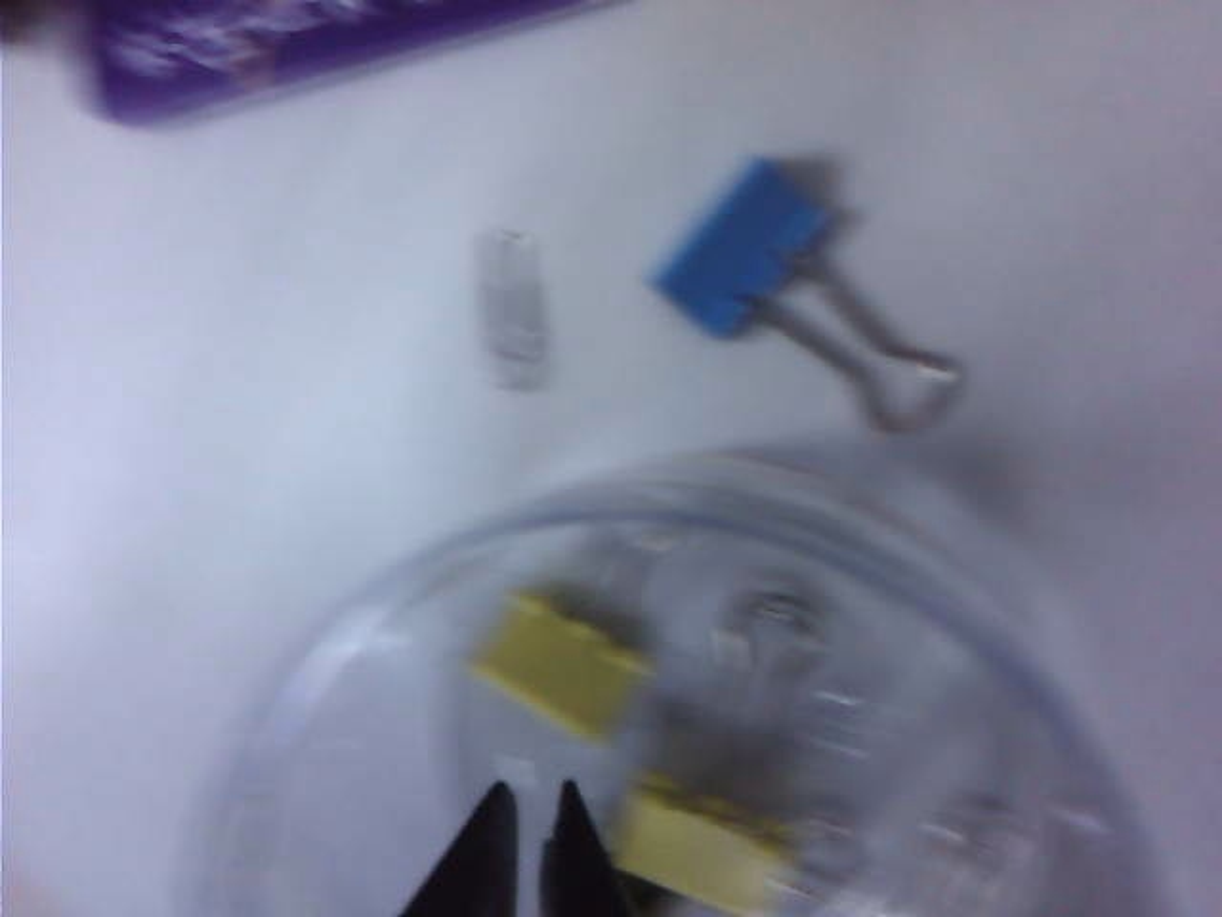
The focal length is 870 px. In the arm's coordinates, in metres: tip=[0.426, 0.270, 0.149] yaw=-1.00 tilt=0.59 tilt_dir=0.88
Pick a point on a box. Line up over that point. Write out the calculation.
Box: pixel (669, 690)
Where the gripper would land: (636, 680)
Error right in the image ≈ 0.005 m
Error up in the image ≈ -0.003 m
Image right, in the arm's axes = (cos(yaw), sin(yaw)) = (cos(-1.00), sin(-1.00)) = (0.540, -0.841)
Image up, in the arm's axes = (-sin(yaw), cos(yaw)) = (0.841, 0.540)
Move = error right × image right + error up × image up = 0.005 × (0.540, -0.841) + (-0.003) × (0.841, 0.540) = (0.000, -0.006) m
Goal = tip + move = (0.426, 0.270) + (0.000, -0.006) = (0.426, 0.264) m
Distance to move = √(0.000² + (-0.006)²) = 0.006 m
Lined up before moving (within 0.02 m)? 0.006 < 0.02, so yes
